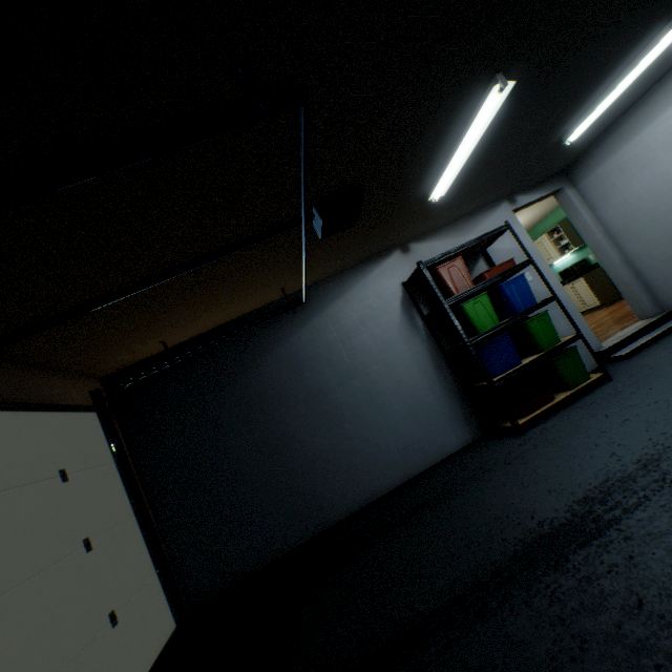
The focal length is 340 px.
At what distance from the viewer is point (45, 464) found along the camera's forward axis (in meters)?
2.34

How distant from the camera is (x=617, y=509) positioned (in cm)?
168

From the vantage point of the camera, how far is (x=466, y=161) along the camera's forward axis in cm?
305

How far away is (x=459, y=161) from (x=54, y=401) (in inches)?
152

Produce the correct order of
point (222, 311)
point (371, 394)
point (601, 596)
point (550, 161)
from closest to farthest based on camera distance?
point (601, 596) < point (222, 311) < point (371, 394) < point (550, 161)

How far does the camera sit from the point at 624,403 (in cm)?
278

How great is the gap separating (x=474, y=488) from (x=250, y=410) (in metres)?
2.30

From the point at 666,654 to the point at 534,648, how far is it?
1.27ft

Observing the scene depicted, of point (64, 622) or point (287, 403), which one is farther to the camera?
point (287, 403)

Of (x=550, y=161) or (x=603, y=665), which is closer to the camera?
(x=603, y=665)

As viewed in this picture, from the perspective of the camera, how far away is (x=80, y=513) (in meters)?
2.44

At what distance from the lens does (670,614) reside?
3.64ft

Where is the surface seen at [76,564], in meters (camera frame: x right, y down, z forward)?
(-1.71, 1.50, 2.21)

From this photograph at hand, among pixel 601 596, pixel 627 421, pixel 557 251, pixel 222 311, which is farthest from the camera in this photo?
pixel 557 251

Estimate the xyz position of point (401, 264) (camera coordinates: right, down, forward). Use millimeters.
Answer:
(825, -904, 4223)

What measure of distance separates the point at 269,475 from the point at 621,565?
9.53ft

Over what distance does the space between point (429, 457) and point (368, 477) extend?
28.6 inches

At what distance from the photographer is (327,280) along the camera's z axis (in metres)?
4.08

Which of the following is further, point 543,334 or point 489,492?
point 543,334

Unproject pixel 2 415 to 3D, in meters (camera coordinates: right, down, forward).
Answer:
(-2.18, 0.52, 2.20)

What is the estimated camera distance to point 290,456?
142 inches

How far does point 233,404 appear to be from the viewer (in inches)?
144

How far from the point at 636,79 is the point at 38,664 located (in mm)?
6170
